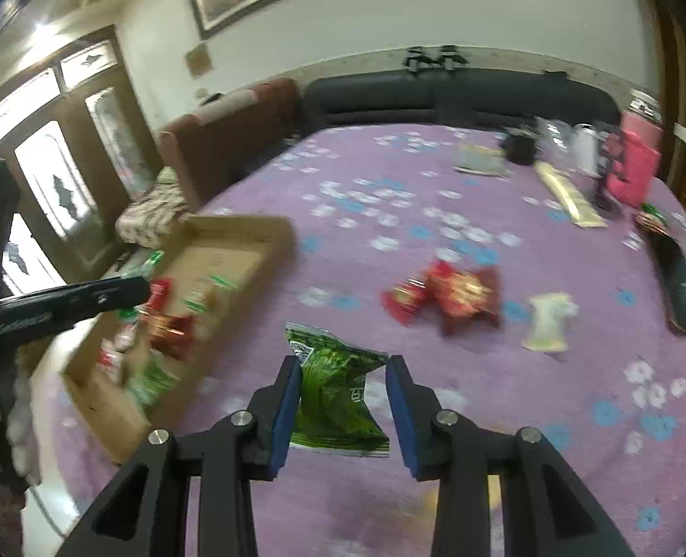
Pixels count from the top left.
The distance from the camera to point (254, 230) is 0.339 meters.
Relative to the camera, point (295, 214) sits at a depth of 0.381 meters.
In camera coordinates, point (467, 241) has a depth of 0.273 meters.
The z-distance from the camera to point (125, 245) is 2.274 meters.
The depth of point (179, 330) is 0.231 meters.
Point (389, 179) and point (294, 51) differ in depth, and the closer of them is point (389, 179).
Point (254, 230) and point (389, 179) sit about 0.212 meters from each other.
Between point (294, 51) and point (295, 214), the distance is 1.779 meters.
